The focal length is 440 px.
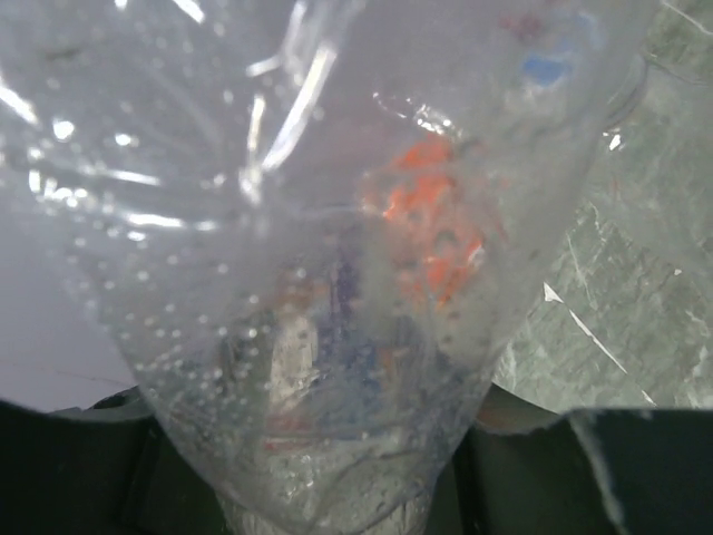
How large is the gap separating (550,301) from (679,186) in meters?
0.120

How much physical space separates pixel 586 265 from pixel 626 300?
0.043 meters

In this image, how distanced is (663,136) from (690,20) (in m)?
0.103

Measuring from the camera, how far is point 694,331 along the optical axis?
0.874ft

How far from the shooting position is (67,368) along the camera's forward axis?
650 mm

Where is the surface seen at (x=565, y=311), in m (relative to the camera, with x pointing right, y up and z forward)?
(0.165, -0.032, 0.340)

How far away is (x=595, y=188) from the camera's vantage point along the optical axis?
357mm

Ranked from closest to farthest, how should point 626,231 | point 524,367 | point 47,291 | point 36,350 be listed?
point 626,231
point 524,367
point 47,291
point 36,350

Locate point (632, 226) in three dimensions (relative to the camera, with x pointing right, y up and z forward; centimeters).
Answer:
(20.6, 3.2, 32.1)

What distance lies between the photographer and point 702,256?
27.7 centimetres

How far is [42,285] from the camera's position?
0.573 meters

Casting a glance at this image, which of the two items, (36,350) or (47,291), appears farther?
(36,350)

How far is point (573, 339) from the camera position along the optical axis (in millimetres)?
327

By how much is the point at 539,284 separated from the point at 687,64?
0.657 ft

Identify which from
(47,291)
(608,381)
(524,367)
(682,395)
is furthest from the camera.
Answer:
(47,291)

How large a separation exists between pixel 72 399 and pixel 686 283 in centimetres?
73.2

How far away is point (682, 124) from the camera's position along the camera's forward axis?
317 millimetres

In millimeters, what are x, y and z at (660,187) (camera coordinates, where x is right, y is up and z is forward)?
(222, 60, 314)

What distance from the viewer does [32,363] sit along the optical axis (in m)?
0.628

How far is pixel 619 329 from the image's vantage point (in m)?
0.302

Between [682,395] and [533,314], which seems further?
[533,314]

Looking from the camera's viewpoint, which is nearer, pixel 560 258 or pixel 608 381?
pixel 608 381

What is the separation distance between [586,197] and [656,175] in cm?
5.2
